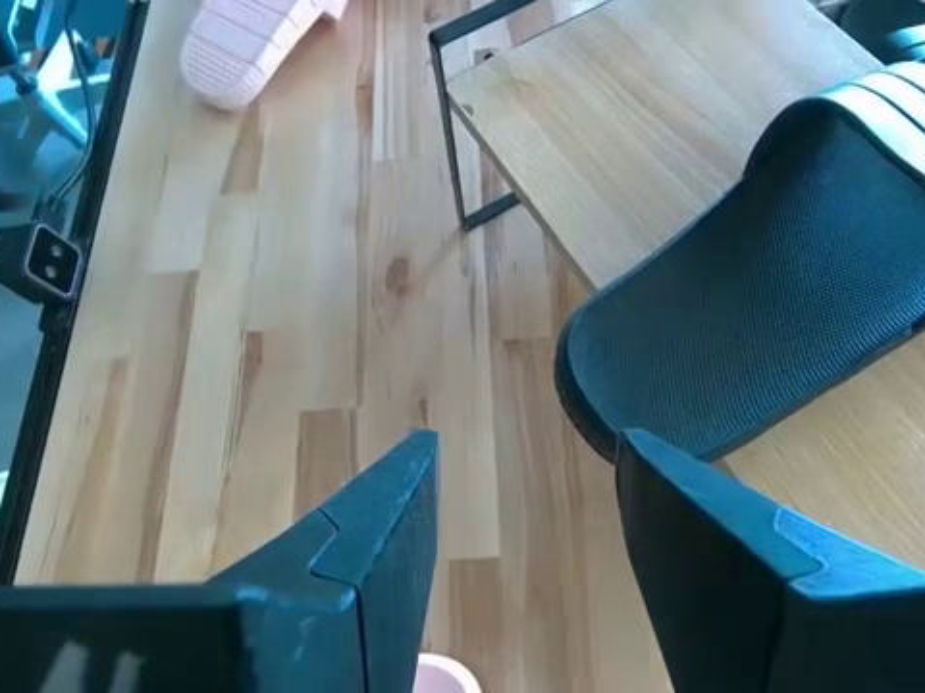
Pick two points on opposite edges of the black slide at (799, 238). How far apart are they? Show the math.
Real span ≈ 9.1 cm
Edges: (749, 159), (876, 359)
Span in the image = √((876 - 749)² + (359 - 159)²) = 237 px
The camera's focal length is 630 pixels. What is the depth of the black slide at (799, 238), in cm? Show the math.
Distance = focal length · real span / span in the image = 630 · 9.1 / 237 = 24.2 cm
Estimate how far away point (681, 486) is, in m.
0.081
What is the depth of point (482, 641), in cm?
36.1
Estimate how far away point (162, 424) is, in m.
0.433
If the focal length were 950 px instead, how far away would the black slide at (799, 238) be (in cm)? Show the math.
Distance = focal length · real span / span in the image = 950 · 9.1 / 237 = 36.5 cm
